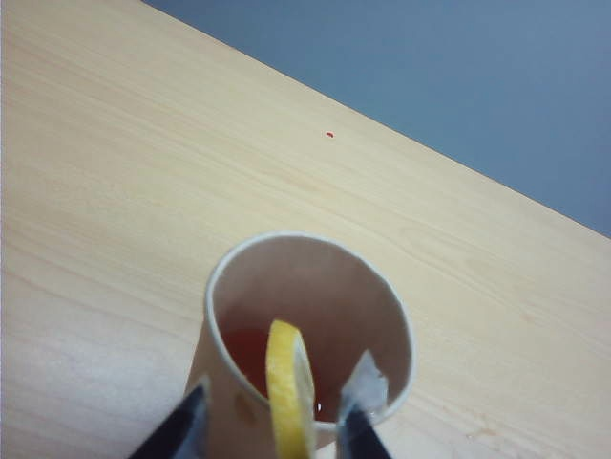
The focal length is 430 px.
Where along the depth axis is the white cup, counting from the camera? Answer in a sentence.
Its depth is about 17.9cm.

